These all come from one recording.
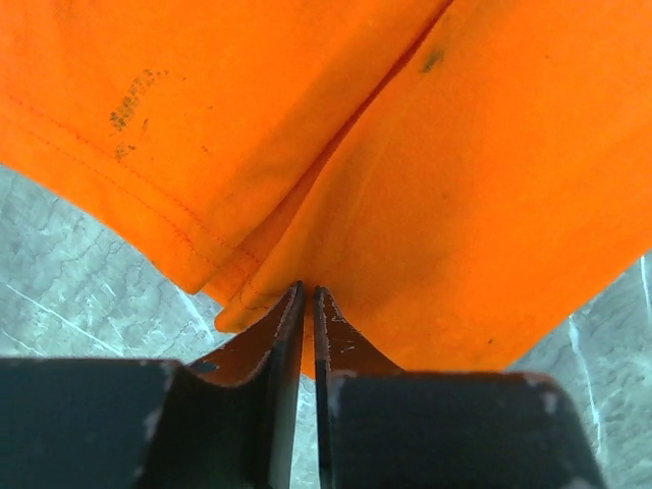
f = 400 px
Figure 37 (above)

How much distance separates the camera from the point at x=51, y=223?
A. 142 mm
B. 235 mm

A

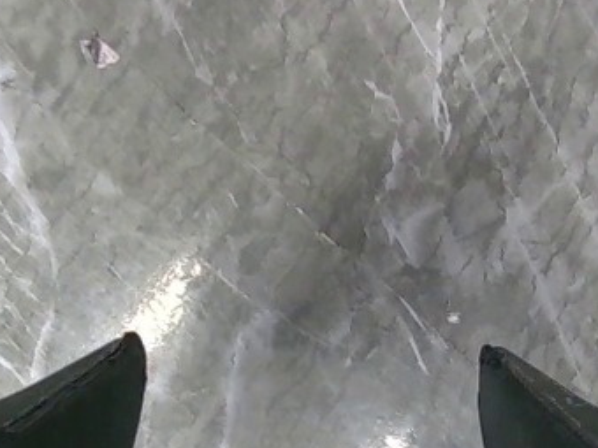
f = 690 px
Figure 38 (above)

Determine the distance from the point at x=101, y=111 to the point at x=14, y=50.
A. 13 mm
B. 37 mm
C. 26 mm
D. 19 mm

B

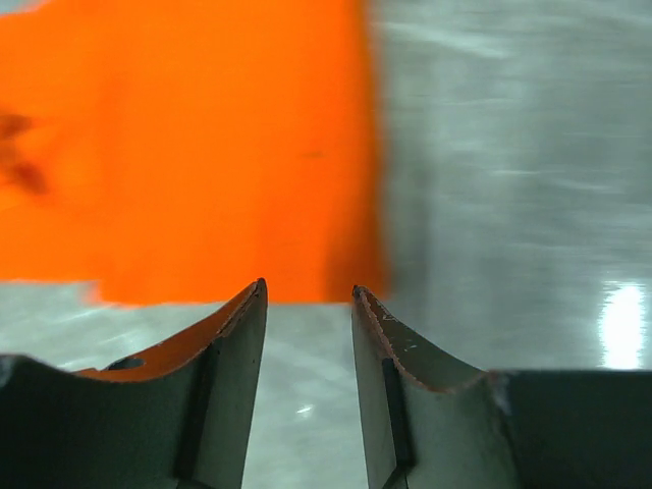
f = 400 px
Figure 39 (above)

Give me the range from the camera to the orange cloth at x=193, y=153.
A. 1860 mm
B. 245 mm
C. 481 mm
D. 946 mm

B

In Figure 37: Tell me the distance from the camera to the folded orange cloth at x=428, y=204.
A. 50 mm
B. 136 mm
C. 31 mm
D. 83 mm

B

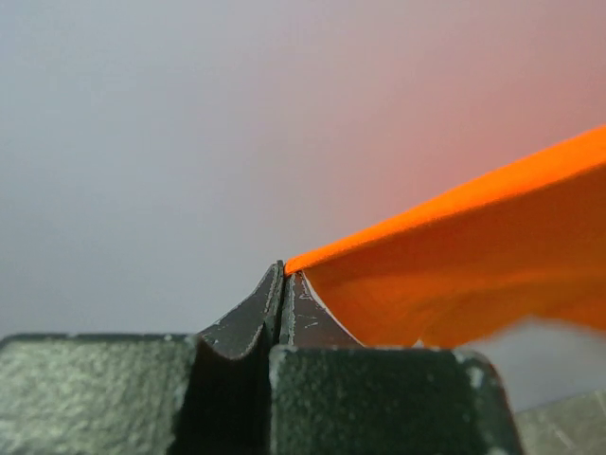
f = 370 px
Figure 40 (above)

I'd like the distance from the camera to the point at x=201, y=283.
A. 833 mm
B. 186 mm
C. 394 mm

C

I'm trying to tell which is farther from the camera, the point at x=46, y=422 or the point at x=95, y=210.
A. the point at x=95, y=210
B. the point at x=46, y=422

A

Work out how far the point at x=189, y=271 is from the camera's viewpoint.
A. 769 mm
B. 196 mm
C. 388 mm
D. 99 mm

C

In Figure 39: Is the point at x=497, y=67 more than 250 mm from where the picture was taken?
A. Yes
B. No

B

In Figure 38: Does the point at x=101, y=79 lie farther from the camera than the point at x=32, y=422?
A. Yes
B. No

A

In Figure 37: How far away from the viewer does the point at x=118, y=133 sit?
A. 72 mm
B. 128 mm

B

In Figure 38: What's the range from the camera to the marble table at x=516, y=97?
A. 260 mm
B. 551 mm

A

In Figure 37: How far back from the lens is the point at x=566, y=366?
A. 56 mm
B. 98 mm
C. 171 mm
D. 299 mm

C

